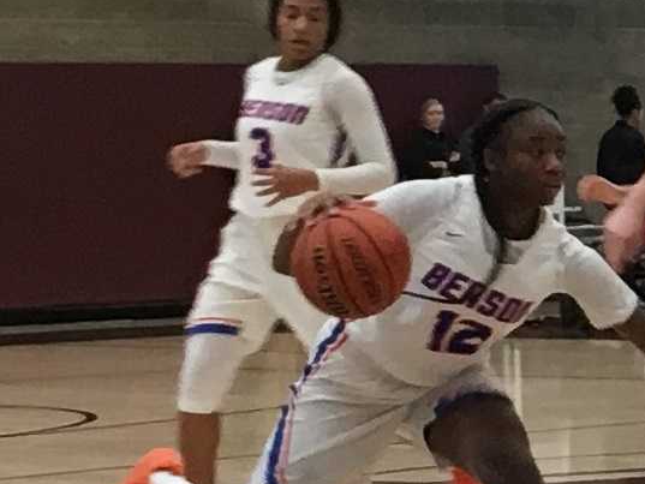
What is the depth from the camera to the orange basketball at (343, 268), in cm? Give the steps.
Edge pixels: (289, 261), (410, 261)
Physical span parallel to the image plane ≈ 27.5 cm
Apparent span = 410 - 289 = 121 px
Focal length ≈ 2410 px
Depth = focal length × physical span / apparent span = 2410 × 27.5 / 121 = 547.7 cm
